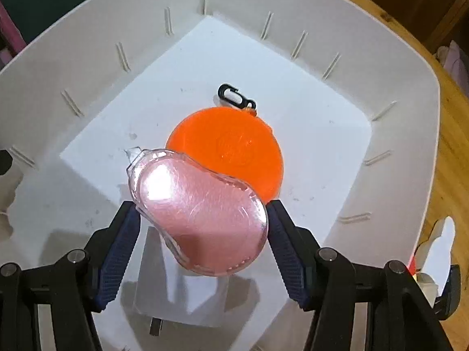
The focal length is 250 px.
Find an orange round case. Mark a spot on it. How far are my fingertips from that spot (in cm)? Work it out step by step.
Where the fingertips would meet: pixel (204, 210), depth ≈ 12.9 cm
Orange round case: pixel (232, 144), depth ≈ 14.7 cm
Ahead = object depth − fingertip depth = 14.7 − 12.9 = 1.8 cm
Right of the fingertips ≈ 1.6 cm
Down from the fingertips ≈ -3.4 cm
Distance = √(ahead² + right² + down²) = √(1.8² + 1.6² + (-3.4)²) = 4.2 cm
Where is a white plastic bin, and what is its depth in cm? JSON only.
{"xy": [402, 80], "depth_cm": 16.6}
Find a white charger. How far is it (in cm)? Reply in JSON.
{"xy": [182, 300], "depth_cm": 12.1}
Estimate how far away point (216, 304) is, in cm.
12.1
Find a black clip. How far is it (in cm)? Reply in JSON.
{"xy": [234, 95], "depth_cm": 20.3}
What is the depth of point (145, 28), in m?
0.20
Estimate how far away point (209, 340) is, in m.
0.14
